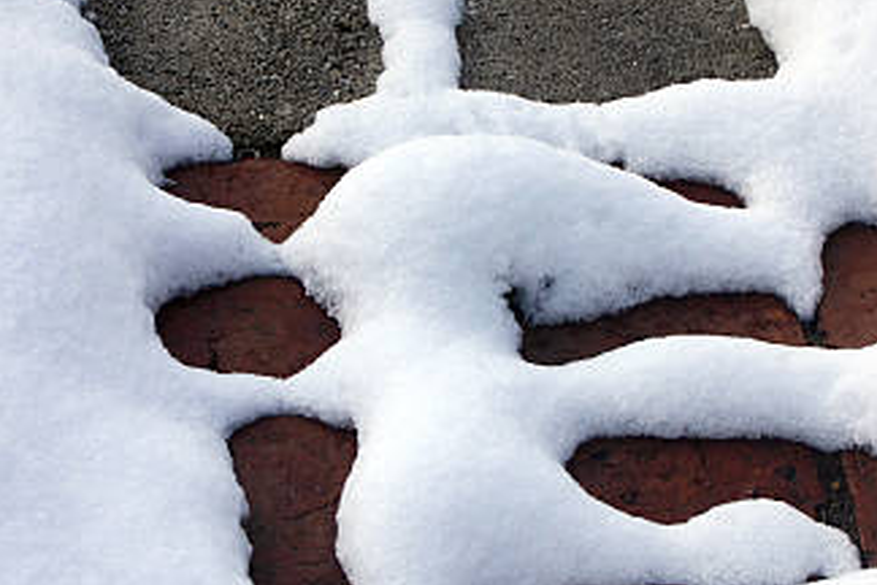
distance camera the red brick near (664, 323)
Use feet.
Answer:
4.2
